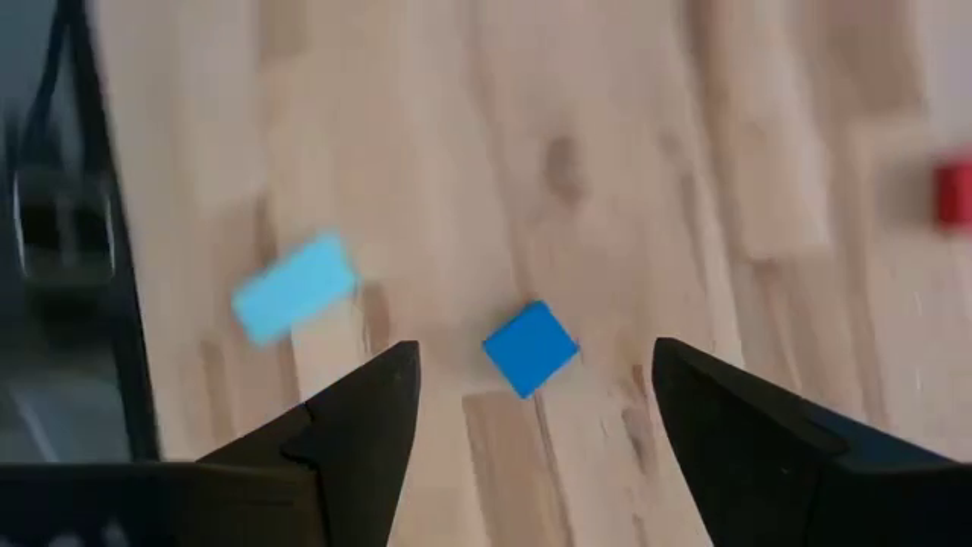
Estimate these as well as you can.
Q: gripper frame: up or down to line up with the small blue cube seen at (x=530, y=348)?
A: Down.
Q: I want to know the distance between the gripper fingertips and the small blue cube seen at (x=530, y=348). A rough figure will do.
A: 12 cm.
